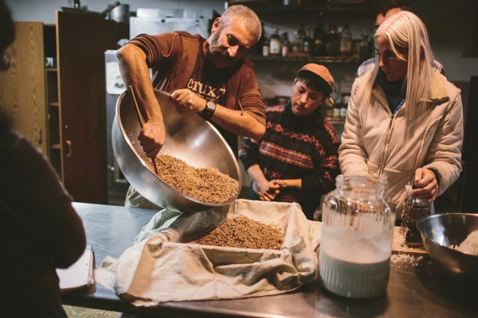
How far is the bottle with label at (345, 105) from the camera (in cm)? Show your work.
Edges: (347, 93), (341, 117)
True size ≈ 23.5 cm
Size in pixels = sqrt((347 - 341)^2 + (117 - 93)^2) = 25 px
Focal length ≈ 390 px
Depth = focal length * true size / size in pixels = 390 * 23.5 / 25 = 366.6 cm
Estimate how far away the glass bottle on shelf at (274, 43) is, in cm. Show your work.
Edges: (275, 28), (275, 55)
True size ≈ 25.1 cm
Size in pixels = 55 - 28 = 27 px
Depth = focal length * true size / size in pixels = 390 * 25.1 / 27 = 362.6 cm
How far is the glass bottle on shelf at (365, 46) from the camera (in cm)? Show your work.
Edges: (365, 29), (364, 59)
True size ≈ 26.8 cm
Size in pixels = sqrt((365 - 364)^2 + (59 - 29)^2) = 30 px
Depth = focal length * true size / size in pixels = 390 * 26.8 / 30 = 348.4 cm
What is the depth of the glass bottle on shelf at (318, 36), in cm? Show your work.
Edges: (320, 11), (318, 56)
True size ≈ 40.4 cm
Size in pixels = sqrt((320 - 318)^2 + (56 - 11)^2) = 45 px
Depth = focal length * true size / size in pixels = 390 * 40.4 / 45 = 350.1 cm
